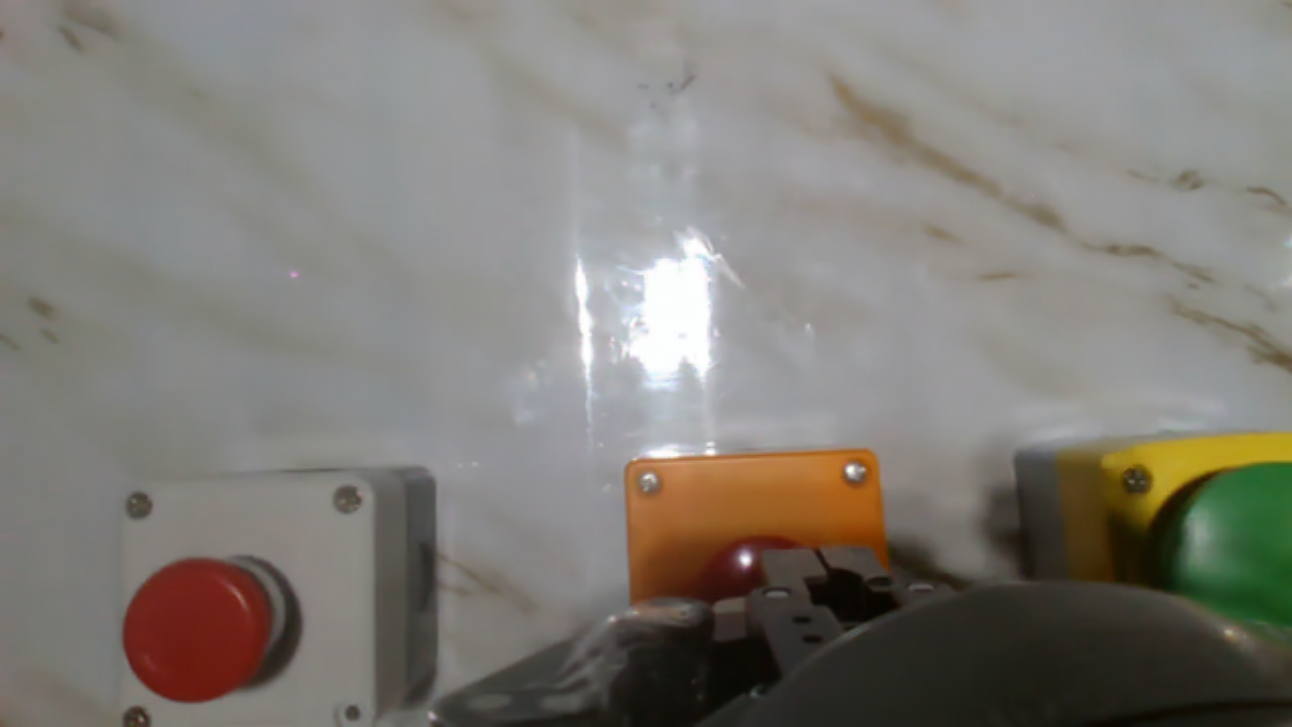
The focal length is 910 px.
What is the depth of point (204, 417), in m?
0.32
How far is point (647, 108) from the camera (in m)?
0.33
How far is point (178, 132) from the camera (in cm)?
33.0
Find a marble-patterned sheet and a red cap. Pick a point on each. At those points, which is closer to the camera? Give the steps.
Marble-patterned sheet: at (509, 243), depth ≈ 32.6 cm
Red cap: at (198, 614), depth ≈ 22.3 cm
Compare the depths: 22.3 < 32.6
Closer: red cap
